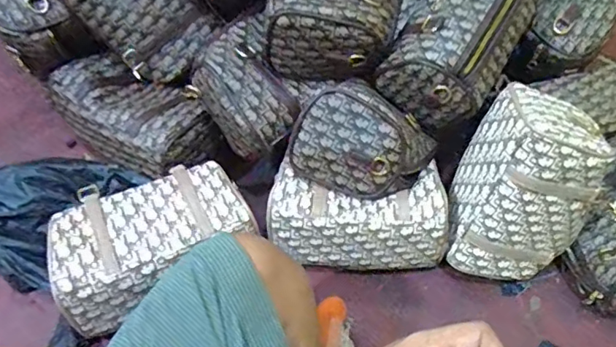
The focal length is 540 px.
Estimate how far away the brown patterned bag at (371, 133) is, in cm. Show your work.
Opposite edges: (303, 106), (407, 185)
Real size ≈ 15.7 cm
Size in pixels = √((407 − 303)² + (185 − 106)²) = 131 px
Depth = focal length × real size / size in pixels = 540 × 15.7 / 131 = 64.7 cm
